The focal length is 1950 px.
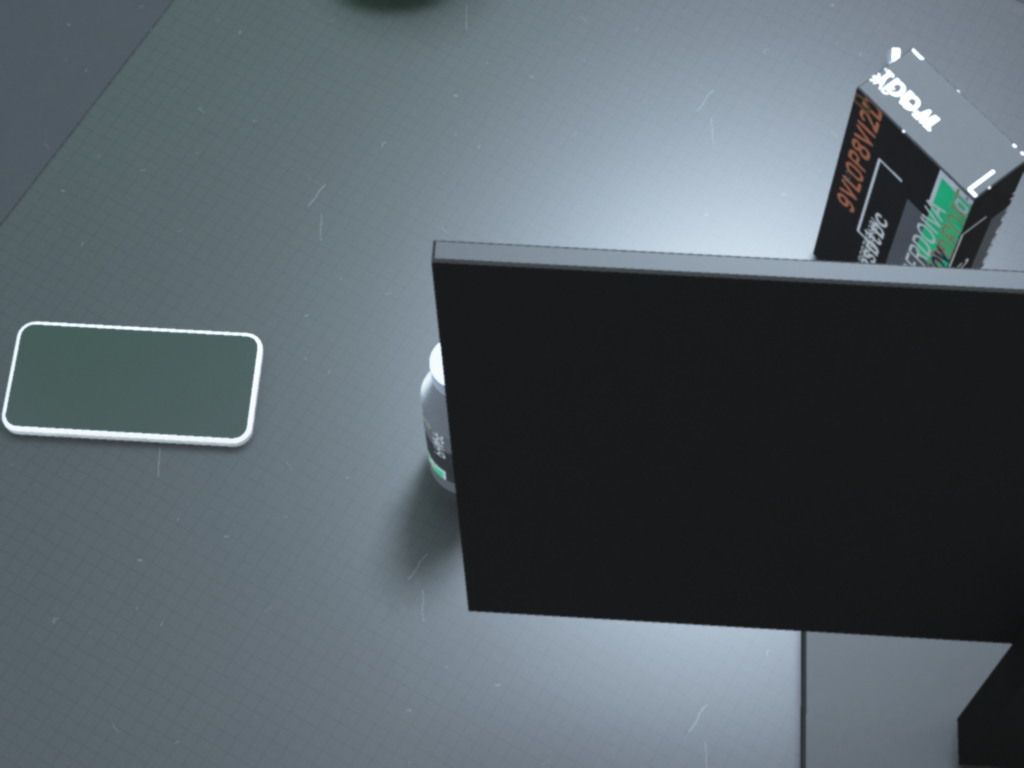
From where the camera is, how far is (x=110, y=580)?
3.580ft

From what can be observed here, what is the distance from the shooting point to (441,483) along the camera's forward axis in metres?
1.109

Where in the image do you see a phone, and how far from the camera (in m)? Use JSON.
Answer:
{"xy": [133, 384], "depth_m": 1.133}

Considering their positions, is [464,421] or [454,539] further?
[454,539]

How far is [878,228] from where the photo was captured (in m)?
1.082

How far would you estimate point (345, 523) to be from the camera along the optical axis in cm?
110.4

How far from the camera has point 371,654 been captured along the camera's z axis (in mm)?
1071

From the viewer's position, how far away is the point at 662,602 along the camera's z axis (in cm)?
90.4

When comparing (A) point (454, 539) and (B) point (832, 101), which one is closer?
(A) point (454, 539)

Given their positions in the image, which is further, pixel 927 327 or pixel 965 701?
pixel 965 701

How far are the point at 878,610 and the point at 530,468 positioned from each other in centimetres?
21.7

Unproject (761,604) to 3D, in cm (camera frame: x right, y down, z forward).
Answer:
(11.5, 10.2, 89.7)

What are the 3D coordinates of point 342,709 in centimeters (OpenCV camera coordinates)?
(-9.2, 17.7, 105.8)

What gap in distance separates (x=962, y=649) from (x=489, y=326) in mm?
504

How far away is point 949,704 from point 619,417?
41.6 cm

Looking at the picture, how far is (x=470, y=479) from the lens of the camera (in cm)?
78.0

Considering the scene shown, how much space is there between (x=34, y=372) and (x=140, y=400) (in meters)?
0.066

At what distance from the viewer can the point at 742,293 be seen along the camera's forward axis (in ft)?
2.034
